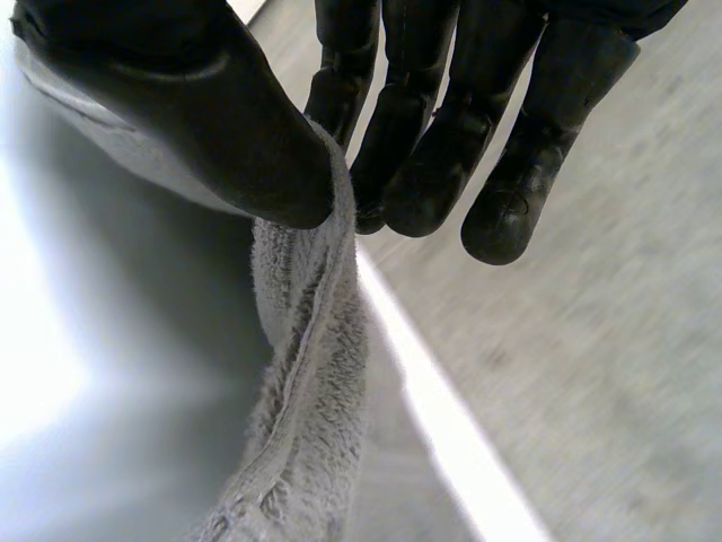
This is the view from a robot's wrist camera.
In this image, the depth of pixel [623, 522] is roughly 18.5 in.
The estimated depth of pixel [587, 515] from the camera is 19.2 in.
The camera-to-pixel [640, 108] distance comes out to 20.3 in.
